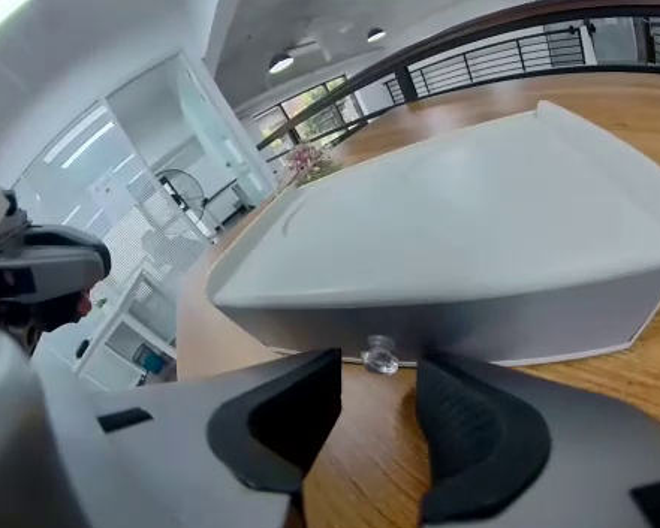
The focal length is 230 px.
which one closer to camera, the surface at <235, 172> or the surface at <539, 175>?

The surface at <539, 175> is closest.

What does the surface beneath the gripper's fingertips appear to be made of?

It appears to be made of wood, with a visible brown grain.

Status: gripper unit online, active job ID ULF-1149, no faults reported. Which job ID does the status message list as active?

The active job ID is ULF-1149.

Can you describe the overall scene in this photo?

A gripper with dark fingertips is reaching towards a small transparent object beside a large, pale, shallow box-like item on a wooden surface. Behind it is a bright indoor space with glass partitions, a fan, a dark railing and ceiling lamps. The view is tilted and curved, as if through a wide-angle lens.

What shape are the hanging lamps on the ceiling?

Dome-shaped

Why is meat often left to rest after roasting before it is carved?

Resting helps the meat keep its juices, so less runs out when it is cut.

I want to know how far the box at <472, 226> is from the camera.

0.07 metres.

